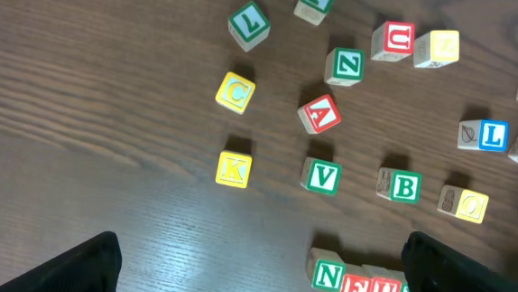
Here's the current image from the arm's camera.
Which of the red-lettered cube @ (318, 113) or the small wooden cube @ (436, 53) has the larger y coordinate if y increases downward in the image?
the red-lettered cube
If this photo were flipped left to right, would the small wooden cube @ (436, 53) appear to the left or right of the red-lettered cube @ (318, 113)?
left
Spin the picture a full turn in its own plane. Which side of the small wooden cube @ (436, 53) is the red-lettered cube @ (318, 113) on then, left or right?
left
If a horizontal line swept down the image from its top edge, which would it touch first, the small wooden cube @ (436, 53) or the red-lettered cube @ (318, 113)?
the small wooden cube
